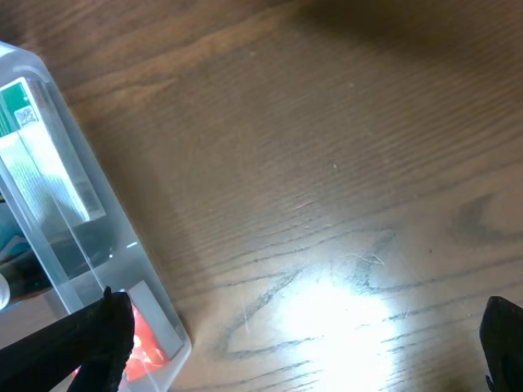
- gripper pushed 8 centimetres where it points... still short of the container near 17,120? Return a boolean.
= true
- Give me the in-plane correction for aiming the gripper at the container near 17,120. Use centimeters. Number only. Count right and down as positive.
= (-22.2, -1.2)
